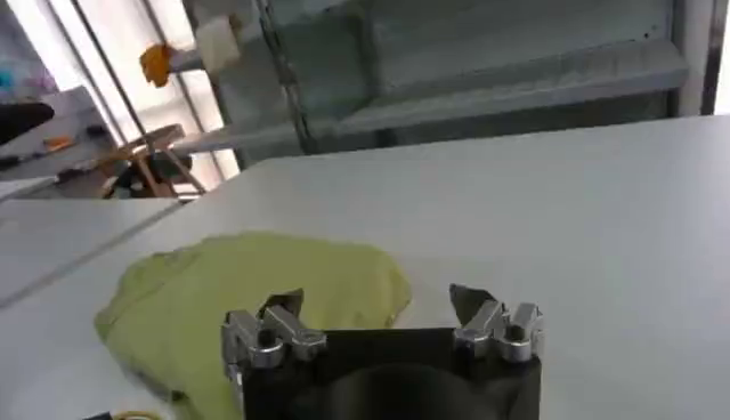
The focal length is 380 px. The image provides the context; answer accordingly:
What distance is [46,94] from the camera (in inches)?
113.33

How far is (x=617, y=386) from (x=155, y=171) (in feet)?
8.62

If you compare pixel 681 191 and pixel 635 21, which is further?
pixel 635 21

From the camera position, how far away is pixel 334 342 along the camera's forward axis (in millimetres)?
147

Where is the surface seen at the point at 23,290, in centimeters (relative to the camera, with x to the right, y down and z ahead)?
(-47.6, 10.0, 51.4)

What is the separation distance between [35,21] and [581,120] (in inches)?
145.17

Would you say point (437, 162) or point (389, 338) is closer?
point (389, 338)

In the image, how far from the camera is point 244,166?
207.4 cm

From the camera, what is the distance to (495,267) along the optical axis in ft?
0.91

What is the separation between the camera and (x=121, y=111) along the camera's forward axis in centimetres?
289.7

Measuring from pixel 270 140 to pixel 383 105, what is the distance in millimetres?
456

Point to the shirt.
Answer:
(245,299)

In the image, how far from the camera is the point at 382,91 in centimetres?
146.5

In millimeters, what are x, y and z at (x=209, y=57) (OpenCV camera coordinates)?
(-578, -575, 1355)

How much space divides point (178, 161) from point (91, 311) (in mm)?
2325

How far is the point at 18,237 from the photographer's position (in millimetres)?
784

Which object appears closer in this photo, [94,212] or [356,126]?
[94,212]

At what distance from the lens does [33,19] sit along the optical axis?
2.77 meters
